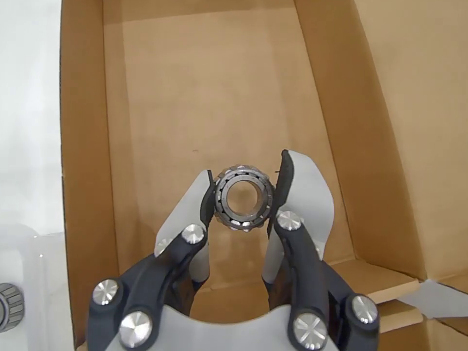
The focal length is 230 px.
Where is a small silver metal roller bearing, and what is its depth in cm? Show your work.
Location: (237, 174)
Edges: (242, 229), (246, 165)
Apparent size = √((246 − 242)² + (229 − 165)²) = 64 px
Real size ≈ 3.3 cm
Depth = focal length × real size / apparent size = 230 × 3.3 / 64 = 11.9 cm
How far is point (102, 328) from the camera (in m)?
0.064
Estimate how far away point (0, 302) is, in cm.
17.0
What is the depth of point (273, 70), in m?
0.223
